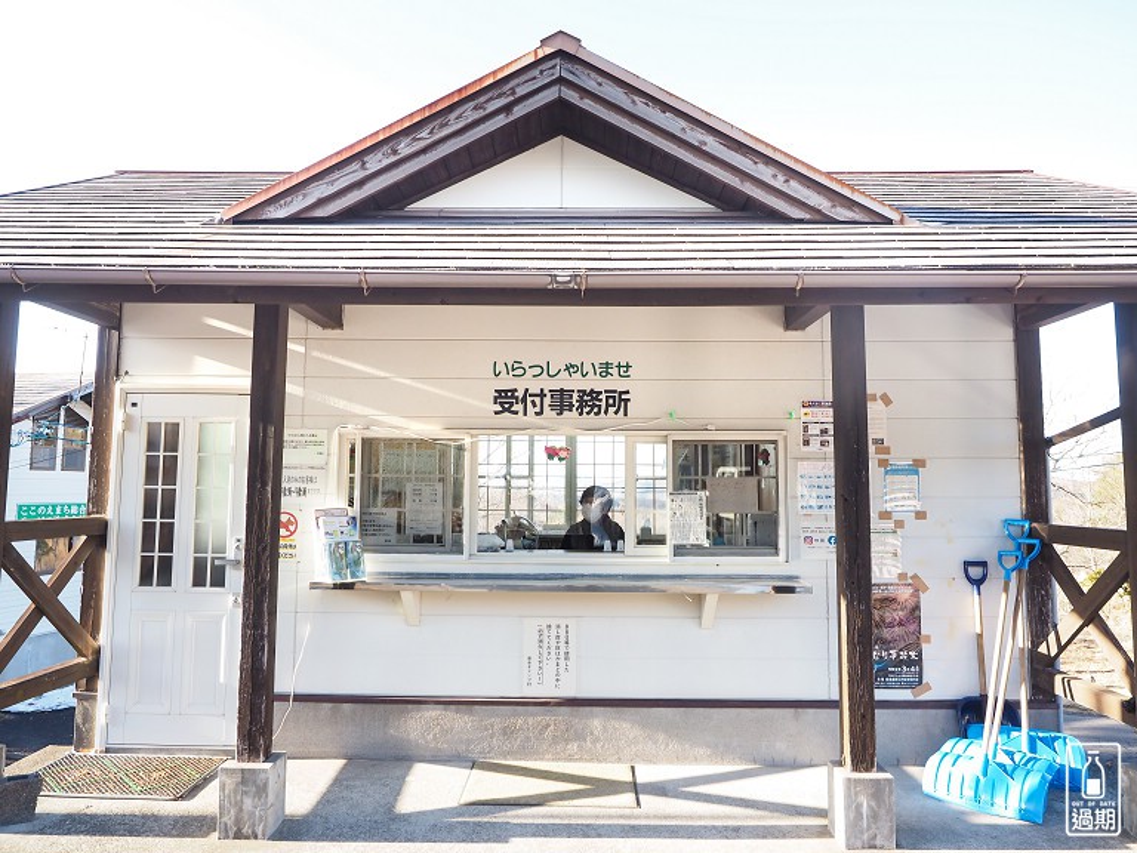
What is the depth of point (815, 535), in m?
5.273
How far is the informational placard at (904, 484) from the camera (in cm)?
533.6
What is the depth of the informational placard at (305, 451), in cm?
540.2
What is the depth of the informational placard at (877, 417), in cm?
537.9
